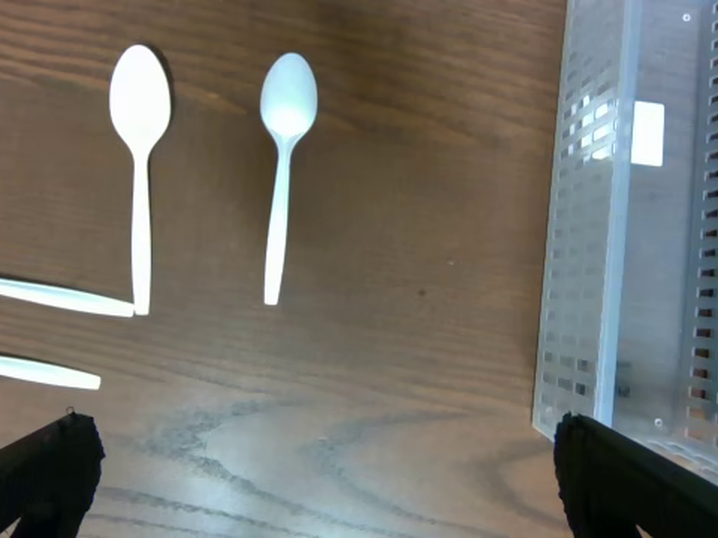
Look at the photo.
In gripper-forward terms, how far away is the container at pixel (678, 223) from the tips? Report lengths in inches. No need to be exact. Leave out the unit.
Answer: 10
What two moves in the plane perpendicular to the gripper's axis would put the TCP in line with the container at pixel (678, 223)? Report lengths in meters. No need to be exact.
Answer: right 0.25, then down 0.05
